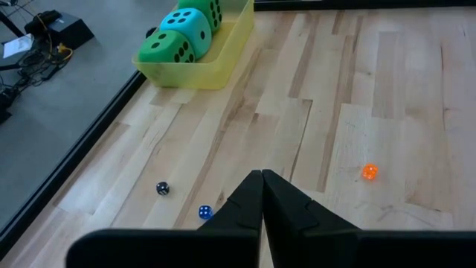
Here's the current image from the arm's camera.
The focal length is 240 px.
Q: If I'm looking through this camera, how far away is the green die at pixel (166, 48) (millimetres)? A rough figure will do. Answer in JSON.
A: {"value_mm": 431}
Q: What direction, left or right, puts the gripper in line with the green die at pixel (166, 48)? Answer in JSON.
A: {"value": "left"}
